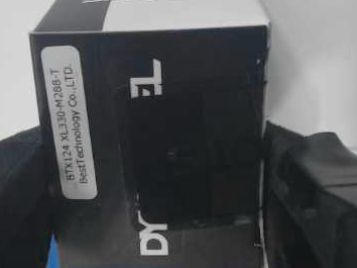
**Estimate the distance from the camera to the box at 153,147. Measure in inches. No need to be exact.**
5 inches

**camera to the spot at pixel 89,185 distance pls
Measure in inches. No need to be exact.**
5 inches

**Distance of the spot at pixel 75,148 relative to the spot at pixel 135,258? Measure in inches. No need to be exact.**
1 inch

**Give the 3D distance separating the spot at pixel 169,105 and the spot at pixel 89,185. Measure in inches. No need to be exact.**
1 inch

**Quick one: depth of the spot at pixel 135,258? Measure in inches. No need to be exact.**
6 inches

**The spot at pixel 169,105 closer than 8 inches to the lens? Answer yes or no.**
Yes

